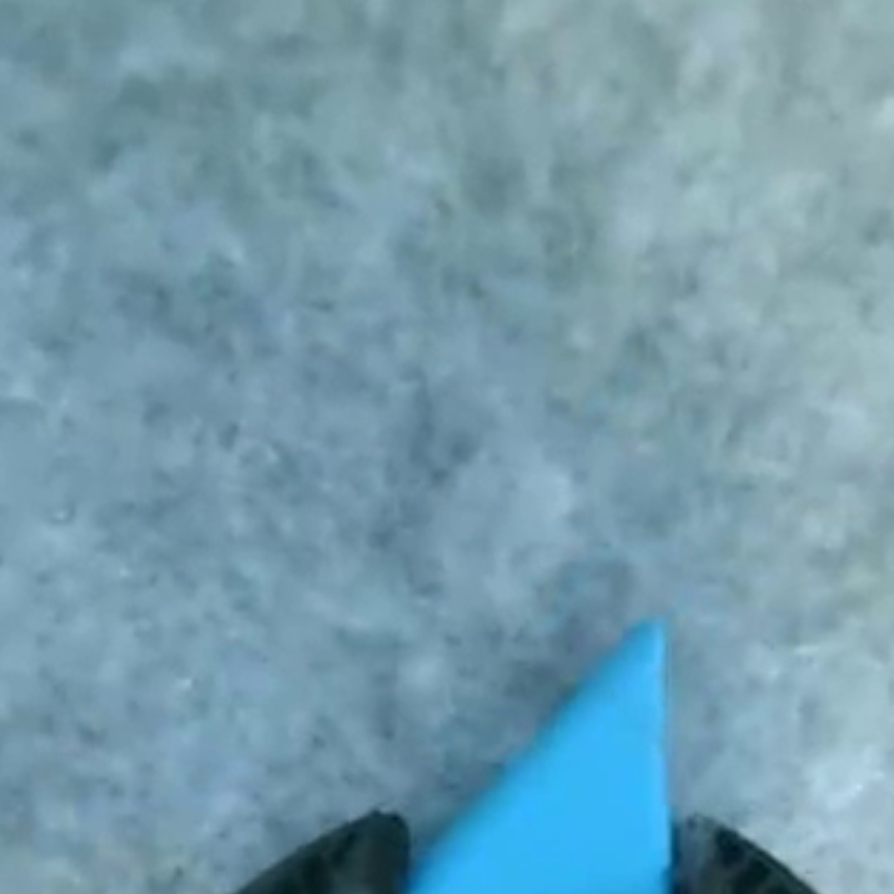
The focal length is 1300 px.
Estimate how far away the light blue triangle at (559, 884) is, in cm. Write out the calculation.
Physical size ≈ 2.5 cm
Edge pixels: (411, 890), (671, 880)
Size in the image = √((671 - 411)² + (890 - 880)²) = 260 px
Depth = focal length × physical size / size in the image = 1300 × 2.5 / 260 = 12.5 cm
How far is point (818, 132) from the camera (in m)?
0.121
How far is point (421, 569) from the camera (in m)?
0.127
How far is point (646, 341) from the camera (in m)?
0.125
